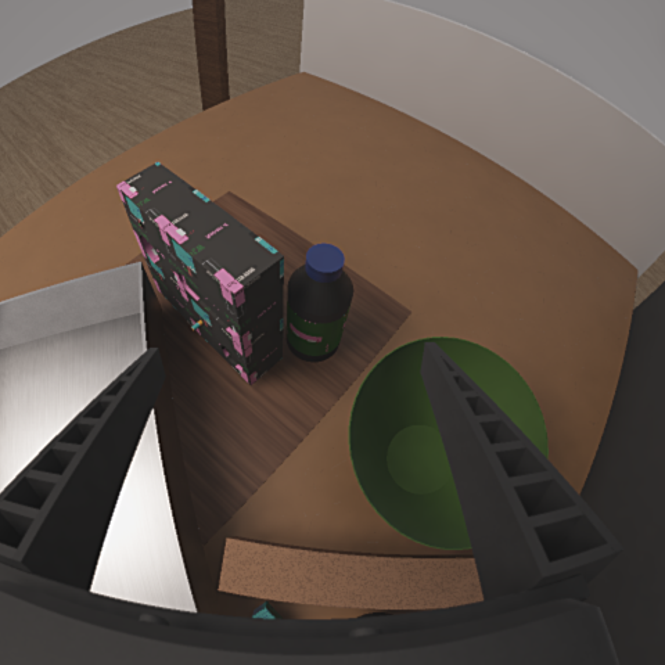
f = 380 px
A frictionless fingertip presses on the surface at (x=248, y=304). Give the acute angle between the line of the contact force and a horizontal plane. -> 0°
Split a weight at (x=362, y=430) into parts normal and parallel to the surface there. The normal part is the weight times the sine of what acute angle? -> 29°
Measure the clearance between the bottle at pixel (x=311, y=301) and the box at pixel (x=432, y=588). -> 18 cm
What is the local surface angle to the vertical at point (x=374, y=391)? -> 26°
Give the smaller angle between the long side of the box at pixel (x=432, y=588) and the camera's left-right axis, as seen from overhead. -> 6°
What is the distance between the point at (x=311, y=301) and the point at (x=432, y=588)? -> 25 cm
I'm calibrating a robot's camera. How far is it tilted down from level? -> 60°
